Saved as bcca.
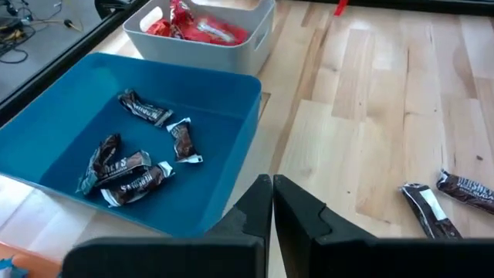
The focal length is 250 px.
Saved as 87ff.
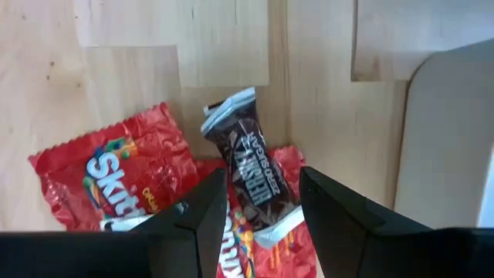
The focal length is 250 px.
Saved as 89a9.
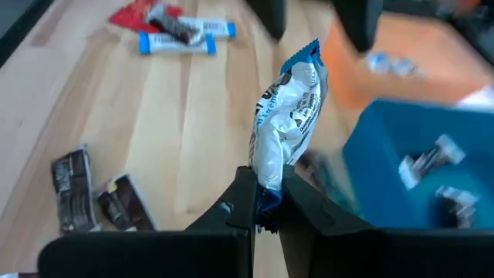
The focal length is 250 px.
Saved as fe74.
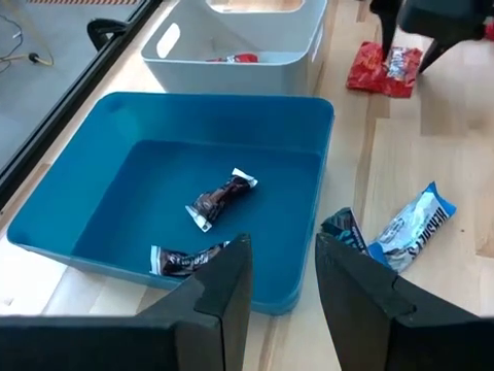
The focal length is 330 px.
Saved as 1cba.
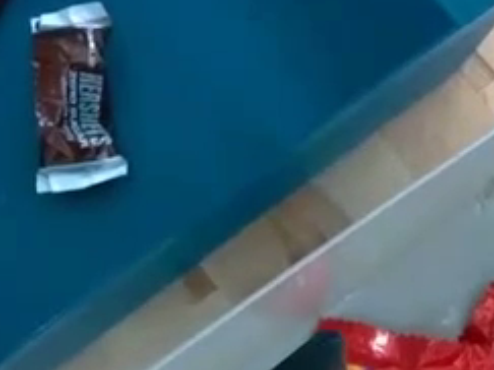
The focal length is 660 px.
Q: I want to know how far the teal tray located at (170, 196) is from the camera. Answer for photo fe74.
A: Its depth is about 355 mm.
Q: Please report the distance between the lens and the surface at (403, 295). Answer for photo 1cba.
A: Around 243 mm.
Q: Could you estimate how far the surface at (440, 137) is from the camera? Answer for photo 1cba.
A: I'd estimate 265 mm.
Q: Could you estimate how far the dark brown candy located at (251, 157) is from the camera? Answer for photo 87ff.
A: 115 mm.
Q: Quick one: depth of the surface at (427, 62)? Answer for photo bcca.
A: Looks like 375 mm.
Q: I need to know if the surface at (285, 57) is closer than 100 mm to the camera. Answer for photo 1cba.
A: no
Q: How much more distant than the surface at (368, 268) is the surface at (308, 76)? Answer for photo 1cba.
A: I'd say 47 mm.
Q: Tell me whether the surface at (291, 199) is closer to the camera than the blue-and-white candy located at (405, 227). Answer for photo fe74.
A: no
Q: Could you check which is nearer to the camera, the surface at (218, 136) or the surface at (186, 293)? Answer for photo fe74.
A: It looks like the surface at (186, 293) is nearer.
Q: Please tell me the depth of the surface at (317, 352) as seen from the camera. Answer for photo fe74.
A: Its depth is about 242 mm.
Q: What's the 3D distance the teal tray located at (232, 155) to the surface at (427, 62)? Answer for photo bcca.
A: I'd say 345 mm.
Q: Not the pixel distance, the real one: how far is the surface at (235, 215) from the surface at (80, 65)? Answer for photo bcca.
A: Just about 364 mm.
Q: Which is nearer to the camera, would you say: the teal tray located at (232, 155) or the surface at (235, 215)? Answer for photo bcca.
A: The surface at (235, 215) is closer to the camera.
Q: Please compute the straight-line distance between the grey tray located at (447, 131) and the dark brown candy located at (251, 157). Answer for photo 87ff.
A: About 89 mm, straight-line.
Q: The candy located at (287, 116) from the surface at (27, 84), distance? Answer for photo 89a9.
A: Just about 274 mm.
